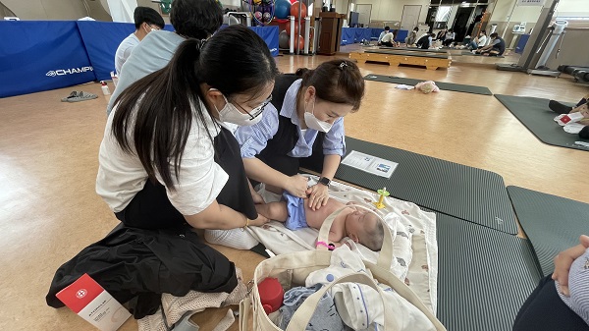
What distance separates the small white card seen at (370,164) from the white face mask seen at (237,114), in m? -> Estimated: 0.972 m.
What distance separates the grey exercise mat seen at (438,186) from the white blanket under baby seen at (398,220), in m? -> Estimated: 0.418 m.
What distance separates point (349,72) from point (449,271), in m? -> Estimated: 0.758 m.
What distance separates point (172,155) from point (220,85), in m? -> Estimated: 0.203 m.
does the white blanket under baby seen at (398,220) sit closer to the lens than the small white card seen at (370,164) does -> yep
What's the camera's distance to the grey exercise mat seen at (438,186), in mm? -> Approximately 1425 mm.
